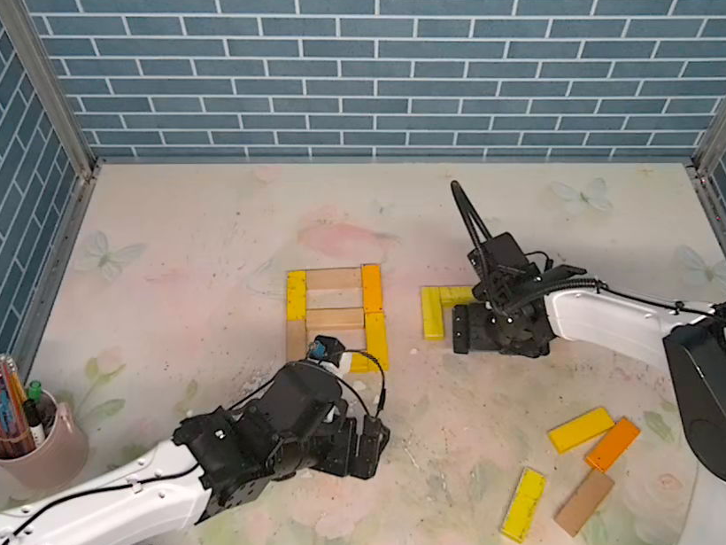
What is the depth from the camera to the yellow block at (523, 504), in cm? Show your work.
Actual size ~ 9.0 cm
Opposite edges: (511, 538), (535, 469)
Apparent size = sqrt((535 - 511)**2 + (538 - 469)**2) = 73 px
Focal length ~ 650 px
Distance = focal length * actual size / apparent size = 650 * 9.0 / 73 = 80.1 cm
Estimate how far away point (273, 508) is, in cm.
84.5
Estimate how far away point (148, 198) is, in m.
1.183
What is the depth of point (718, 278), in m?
1.079
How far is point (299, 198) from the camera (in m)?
1.181
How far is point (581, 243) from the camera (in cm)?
112.4
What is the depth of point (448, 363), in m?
0.974
